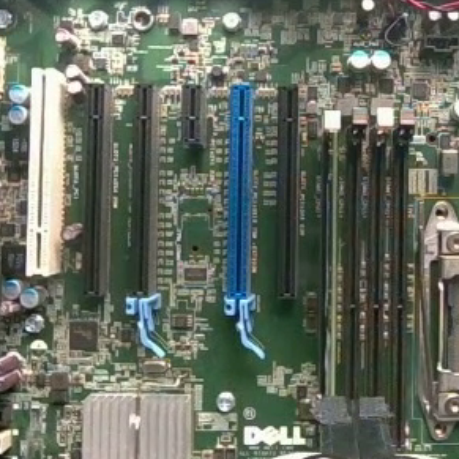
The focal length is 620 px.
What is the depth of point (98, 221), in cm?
26.3
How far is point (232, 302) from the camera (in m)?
0.259
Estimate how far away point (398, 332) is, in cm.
27.1
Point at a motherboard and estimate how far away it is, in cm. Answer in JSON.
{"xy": [267, 208], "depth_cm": 27.3}
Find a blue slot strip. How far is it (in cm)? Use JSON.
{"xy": [238, 300], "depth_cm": 26.2}
